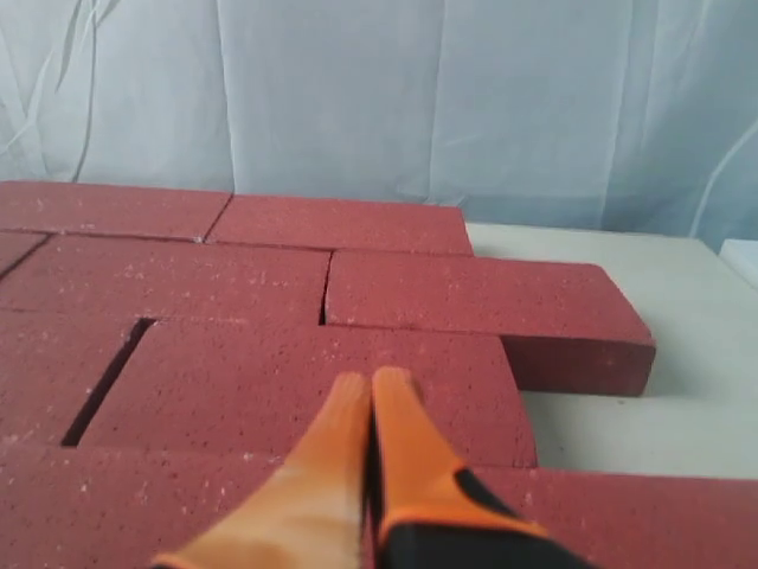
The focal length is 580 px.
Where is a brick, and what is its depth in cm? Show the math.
Pixel: (575, 337)
Edges: (326, 312), (649, 332)
Size in pixels = √((649 - 326)² + (332 - 312)²) = 324 px
True size ≈ 23.3 cm
Distance from the camera = focal length × true size / size in pixels = 580 × 23.3 / 324 = 41.7 cm
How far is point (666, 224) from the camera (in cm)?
74.1
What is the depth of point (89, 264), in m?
0.461
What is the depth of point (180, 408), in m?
0.325
